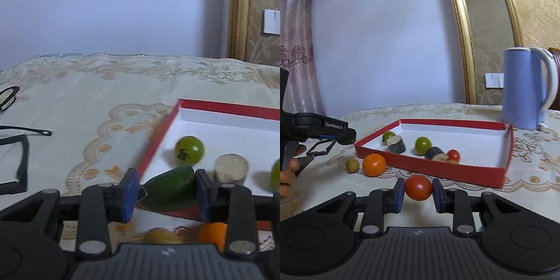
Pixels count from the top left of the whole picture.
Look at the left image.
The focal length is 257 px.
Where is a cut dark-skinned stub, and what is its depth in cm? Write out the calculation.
Location: (231, 168)
Edges: (214, 169), (249, 169)
Apparent span = 249 - 214 = 35 px
Real span ≈ 3.5 cm
Distance from the camera = focal length * real span / apparent span = 257 * 3.5 / 35 = 25.7 cm
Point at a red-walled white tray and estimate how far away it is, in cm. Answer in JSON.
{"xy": [265, 109], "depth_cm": 35.3}
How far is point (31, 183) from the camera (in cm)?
25.7
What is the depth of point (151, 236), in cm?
18.1
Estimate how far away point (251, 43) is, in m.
0.89
